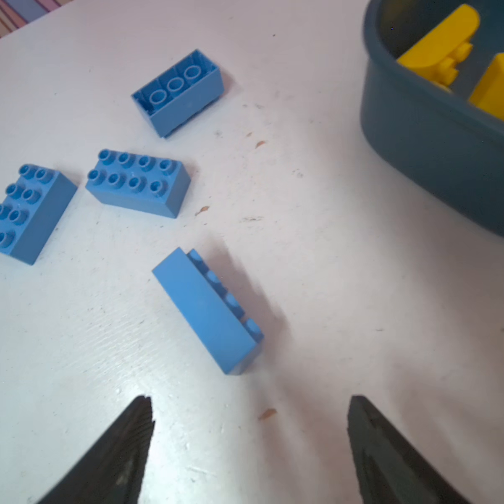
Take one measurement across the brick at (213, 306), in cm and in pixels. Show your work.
Actual size ≈ 2.4 cm
Endpoints: (190, 326), (230, 293)
Size in pixels = √((230 - 190)² + (326 - 293)²) = 52 px
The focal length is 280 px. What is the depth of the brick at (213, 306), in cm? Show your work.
Distance = focal length · actual size / size in pixels = 280 · 2.4 / 52 = 12.9 cm
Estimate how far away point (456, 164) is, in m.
0.14
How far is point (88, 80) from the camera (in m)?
0.27
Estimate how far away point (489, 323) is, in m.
0.14
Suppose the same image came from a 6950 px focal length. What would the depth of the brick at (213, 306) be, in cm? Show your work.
Distance = focal length · actual size / size in pixels = 6950 · 2.4 / 52 = 320.8 cm
